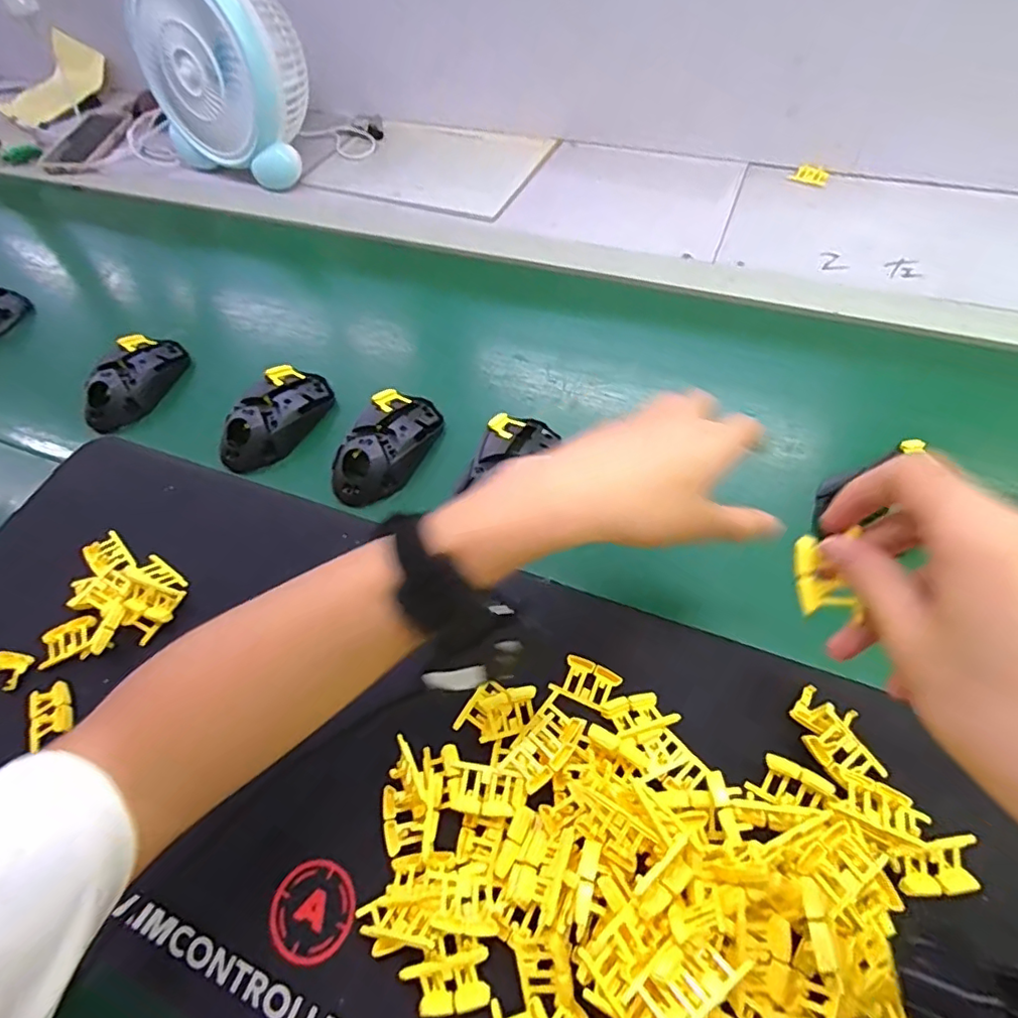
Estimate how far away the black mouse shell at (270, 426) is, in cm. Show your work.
Endpoints: (315, 373), (230, 471)
Real span ~ 11.8 cm
Span in the image = sqrt((315 - 230)**2 + (471 - 373)**2) = 130 px
Focal length ~ 580 px
Depth = focal length * real span / span in the image = 580 * 11.8 / 130 = 52.6 cm
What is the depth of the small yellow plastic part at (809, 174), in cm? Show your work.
Endpoints: (792, 172), (828, 181)
Real span ~ 4.5 cm
Span in the image = sqrt((828 - 792)**2 + (181 - 172)**2) = 37 px
Depth = focal length * real span / span in the image = 580 * 4.5 / 37 = 70.5 cm
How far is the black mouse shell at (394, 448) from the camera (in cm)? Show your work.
Endpoints: (420, 397), (345, 505)
Real span ~ 11.3 cm
Span in the image = sqrt((420 - 345)**2 + (505 - 397)**2) = 131 px
Depth = focal length * real span / span in the image = 580 * 11.3 / 131 = 50.0 cm
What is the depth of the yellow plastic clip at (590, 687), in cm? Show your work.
Endpoints: (566, 660), (622, 684)
Real span ~ 3.9 cm
Span in the image = sqrt((622 - 566)**2 + (684 - 660)**2) = 61 px
Depth = focal length * real span / span in the image = 580 * 3.9 / 61 = 37.1 cm
